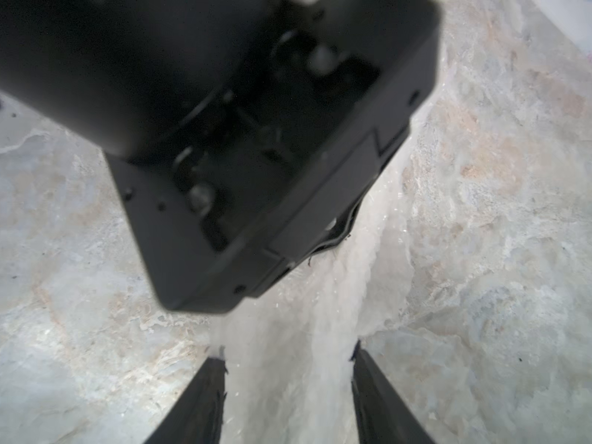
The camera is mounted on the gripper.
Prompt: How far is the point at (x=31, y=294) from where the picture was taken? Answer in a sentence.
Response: The camera is 6.0 inches from the point at (x=31, y=294).

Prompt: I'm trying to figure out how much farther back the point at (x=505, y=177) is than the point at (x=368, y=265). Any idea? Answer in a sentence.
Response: It's 2.6 inches deeper.

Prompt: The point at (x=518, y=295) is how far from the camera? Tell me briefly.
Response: Estimated at 10.2 inches.

